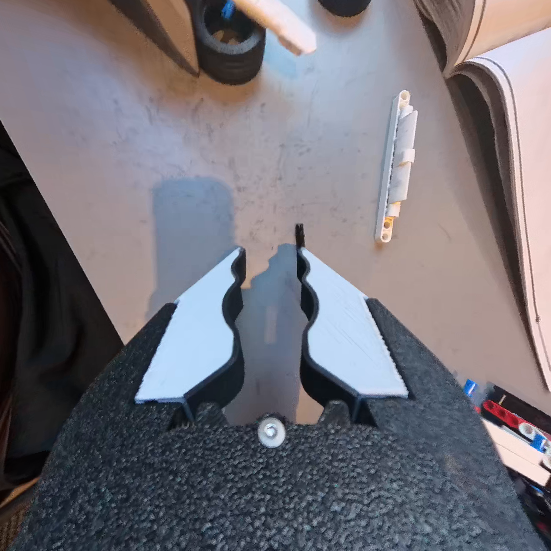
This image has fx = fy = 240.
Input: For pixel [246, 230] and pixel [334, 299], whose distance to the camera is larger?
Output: Pixel [246, 230], it's more distant.
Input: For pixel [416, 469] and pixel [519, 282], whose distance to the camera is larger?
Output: Pixel [519, 282], it's more distant.
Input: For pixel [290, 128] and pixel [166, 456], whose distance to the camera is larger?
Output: Pixel [290, 128], it's more distant.
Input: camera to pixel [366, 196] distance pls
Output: 0.171 m from the camera.
